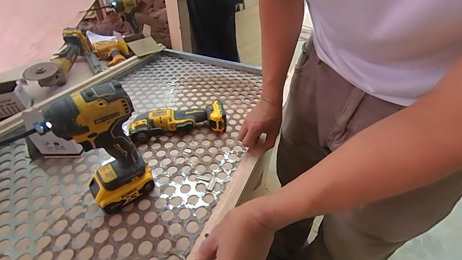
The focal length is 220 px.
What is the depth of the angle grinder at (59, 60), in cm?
89.1
